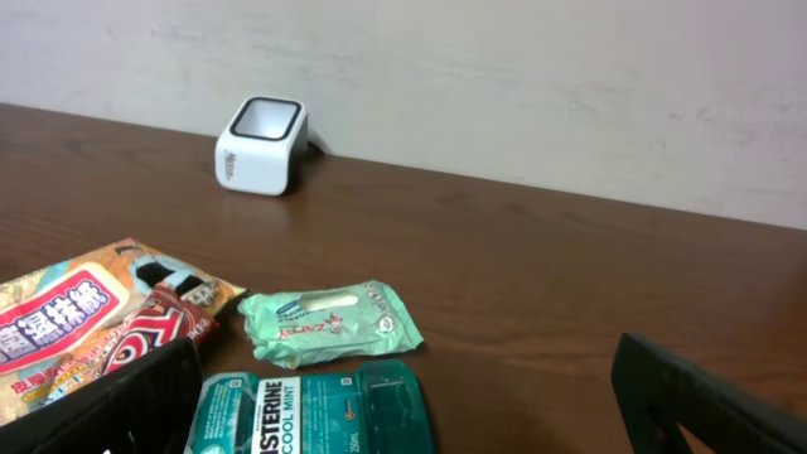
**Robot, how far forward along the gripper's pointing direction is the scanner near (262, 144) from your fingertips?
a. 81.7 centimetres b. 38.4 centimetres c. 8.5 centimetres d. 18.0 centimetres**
b

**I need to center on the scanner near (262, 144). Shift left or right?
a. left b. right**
a

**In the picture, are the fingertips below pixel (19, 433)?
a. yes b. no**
b

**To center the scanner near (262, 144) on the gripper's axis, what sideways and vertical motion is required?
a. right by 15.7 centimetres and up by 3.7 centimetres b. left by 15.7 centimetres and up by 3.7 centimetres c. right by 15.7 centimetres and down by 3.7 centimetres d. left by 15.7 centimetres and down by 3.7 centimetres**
d

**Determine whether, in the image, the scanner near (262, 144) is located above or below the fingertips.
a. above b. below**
a

